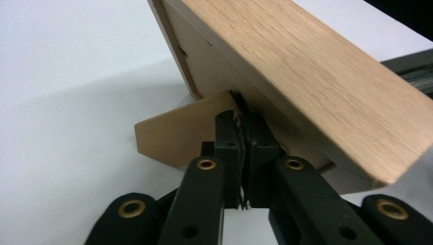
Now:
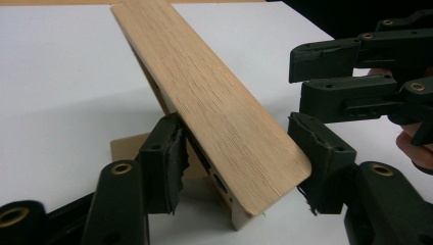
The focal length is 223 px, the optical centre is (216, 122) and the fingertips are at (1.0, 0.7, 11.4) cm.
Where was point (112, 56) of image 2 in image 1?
[121, 29]
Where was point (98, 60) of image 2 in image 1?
[107, 34]
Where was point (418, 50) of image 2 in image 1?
out of view
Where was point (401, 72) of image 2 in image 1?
out of view
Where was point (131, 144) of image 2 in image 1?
[157, 125]
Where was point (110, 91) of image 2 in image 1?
[125, 67]
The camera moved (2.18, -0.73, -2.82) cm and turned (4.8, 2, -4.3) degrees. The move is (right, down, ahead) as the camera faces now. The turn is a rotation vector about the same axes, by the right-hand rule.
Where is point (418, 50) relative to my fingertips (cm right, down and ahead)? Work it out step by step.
Match in image 1: out of view, so can't triangulate
Estimated depth: about 12.6 cm
Right of the camera = (x - centre x) * depth / focal length = (418 - 216) * 12.6 / 223 = 11.4 cm
Down from the camera = (y - centre y) * depth / focal length = (50 - 122) * 12.6 / 223 = -4.1 cm
From the fingertips = (right, down, depth) - fingertips = (11.4, -4.1, 12.6) - (1.0, 0.7, 11.4) = (10.4, -4.8, 1.2) cm
Is that point where the fingertips would close? no
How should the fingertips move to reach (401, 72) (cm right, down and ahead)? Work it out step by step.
Match in image 1: out of view, so can't triangulate
Estimated depth: about 13.8 cm
Right of the camera: about 11.6 cm
Down from the camera: about -3.1 cm
From the fingertips = (right, down, depth) - fingertips = (11.6, -3.1, 13.8) - (1.0, 0.7, 11.4) = (10.6, -3.8, 2.4) cm
Is that point where the fingertips would close? no
